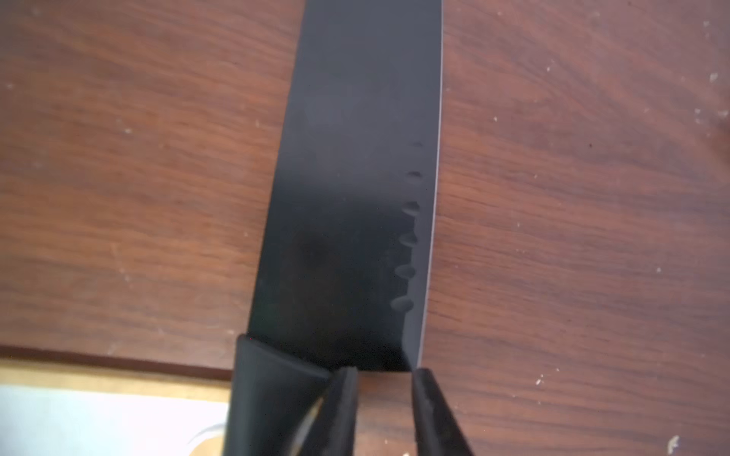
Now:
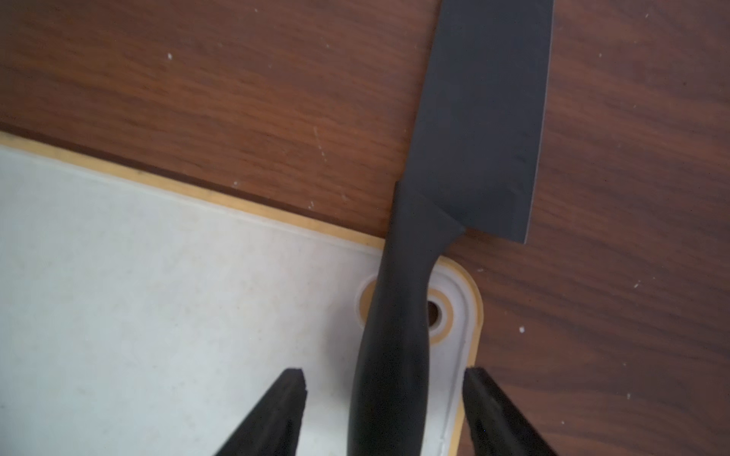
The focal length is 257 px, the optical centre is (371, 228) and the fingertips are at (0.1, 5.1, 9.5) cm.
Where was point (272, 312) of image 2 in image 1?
out of view
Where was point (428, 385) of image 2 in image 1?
out of view
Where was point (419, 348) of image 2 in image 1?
out of view
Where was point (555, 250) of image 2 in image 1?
[446, 357]
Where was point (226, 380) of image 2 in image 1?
out of view
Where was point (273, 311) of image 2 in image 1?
out of view
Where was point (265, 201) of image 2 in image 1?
[39, 356]
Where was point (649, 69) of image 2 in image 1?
[551, 132]
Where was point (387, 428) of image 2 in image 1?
out of view
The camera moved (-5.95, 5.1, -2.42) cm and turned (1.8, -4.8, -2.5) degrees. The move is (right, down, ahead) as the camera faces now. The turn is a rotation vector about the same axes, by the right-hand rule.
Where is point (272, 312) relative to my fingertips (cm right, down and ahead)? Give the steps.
Match in image 1: out of view, so can't triangulate
Depth: about 11.5 cm
Right of the camera: about -4.5 cm
Down from the camera: about 3.5 cm
From the fingertips = (right, down, depth) - fingertips = (-4.5, 3.5, 11.5) - (0.1, 5.1, 9.5) = (-4.6, -1.6, 2.0) cm
Would closing now pinch that exact spot? no
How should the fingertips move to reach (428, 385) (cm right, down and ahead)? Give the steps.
Match in image 1: out of view, so can't triangulate
Depth: about 11.5 cm
Right of the camera: about 2.5 cm
Down from the camera: about 6.6 cm
From the fingertips = (right, down, depth) - fingertips = (2.5, 6.6, 11.5) - (0.1, 5.1, 9.5) = (2.4, 1.5, 2.0) cm
Would closing now pinch that exact spot? no
